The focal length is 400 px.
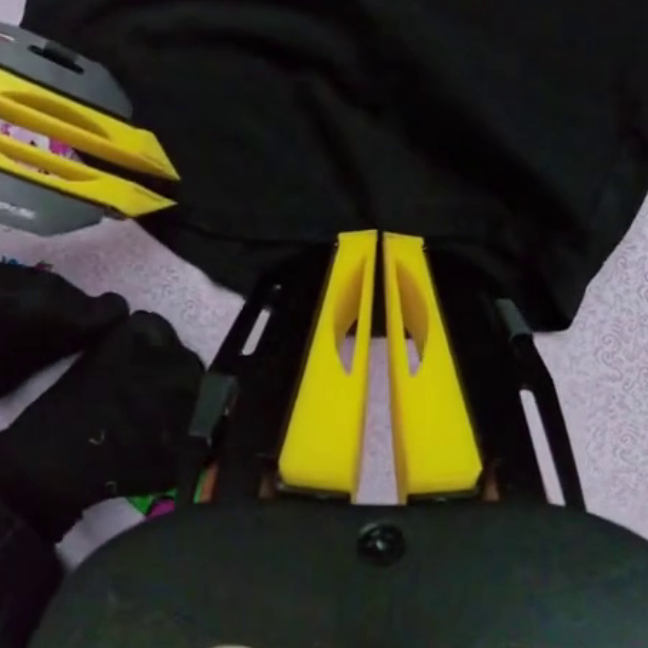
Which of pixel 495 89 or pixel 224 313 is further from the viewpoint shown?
pixel 224 313

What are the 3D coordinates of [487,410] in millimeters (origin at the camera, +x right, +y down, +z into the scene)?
(30, 17, 71)

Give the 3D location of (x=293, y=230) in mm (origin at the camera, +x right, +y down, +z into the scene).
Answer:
(-14, -40, 170)

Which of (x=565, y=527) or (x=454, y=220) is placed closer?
(x=565, y=527)

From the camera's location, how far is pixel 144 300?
0.663 feet

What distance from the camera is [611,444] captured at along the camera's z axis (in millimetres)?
156

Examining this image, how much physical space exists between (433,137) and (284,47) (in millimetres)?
80

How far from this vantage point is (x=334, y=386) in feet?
0.26

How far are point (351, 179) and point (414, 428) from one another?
0.388 feet

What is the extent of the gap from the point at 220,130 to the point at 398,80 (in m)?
0.08

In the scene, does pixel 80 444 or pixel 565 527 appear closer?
pixel 565 527

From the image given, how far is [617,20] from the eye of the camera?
0.11m

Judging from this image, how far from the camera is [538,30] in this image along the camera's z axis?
4.74 inches

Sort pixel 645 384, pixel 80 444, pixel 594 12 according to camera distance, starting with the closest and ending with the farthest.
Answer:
pixel 594 12 < pixel 645 384 < pixel 80 444

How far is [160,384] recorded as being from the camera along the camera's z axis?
17.8 cm

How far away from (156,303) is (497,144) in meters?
0.18

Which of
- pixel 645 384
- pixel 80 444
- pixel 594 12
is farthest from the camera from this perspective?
pixel 80 444

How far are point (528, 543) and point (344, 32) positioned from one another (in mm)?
183

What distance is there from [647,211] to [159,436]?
0.24 m

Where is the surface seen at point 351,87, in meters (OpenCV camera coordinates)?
(0.010, -0.099, 0.148)

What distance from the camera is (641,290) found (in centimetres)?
13.7

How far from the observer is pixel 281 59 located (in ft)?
0.50

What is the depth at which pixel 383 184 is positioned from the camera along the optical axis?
0.501 ft
